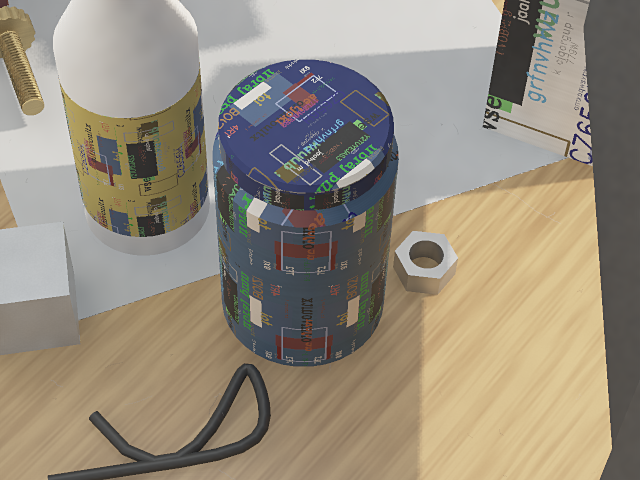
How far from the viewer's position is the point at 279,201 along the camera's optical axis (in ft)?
1.733

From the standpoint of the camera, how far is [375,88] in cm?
55.1

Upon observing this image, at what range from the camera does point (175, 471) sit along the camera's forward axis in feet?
1.947

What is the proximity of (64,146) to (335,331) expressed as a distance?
0.618 feet

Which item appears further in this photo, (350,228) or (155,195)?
(155,195)

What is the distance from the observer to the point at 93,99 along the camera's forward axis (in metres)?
0.574

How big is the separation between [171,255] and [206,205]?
30mm

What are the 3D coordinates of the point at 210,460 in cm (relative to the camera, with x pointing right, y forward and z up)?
(-4.7, 59.3, -9.4)

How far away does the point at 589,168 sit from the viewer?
697 millimetres

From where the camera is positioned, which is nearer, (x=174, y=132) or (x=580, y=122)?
(x=174, y=132)

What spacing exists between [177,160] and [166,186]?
0.61 inches

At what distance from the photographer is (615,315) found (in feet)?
1.667

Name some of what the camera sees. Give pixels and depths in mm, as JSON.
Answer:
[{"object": "bolt", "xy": [17, 59], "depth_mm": 705}, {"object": "jar", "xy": [304, 210], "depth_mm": 533}]

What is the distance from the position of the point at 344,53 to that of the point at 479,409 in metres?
0.222

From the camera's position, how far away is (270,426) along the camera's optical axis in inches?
23.90

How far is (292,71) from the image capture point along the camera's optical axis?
55.5 cm

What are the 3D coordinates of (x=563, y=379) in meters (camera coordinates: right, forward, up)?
(0.109, 0.624, -0.063)

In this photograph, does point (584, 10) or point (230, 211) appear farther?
point (584, 10)
